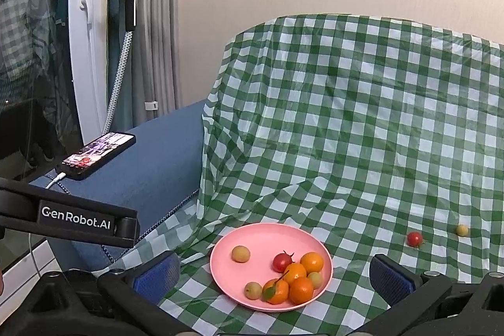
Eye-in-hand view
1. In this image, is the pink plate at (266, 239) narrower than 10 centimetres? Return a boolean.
False
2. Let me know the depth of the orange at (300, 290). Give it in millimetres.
399 millimetres.
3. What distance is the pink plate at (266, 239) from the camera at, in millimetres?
535 millimetres.
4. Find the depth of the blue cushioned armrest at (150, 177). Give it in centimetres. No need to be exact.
49 centimetres.
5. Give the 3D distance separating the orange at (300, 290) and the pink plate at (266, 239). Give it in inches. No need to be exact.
6 inches.
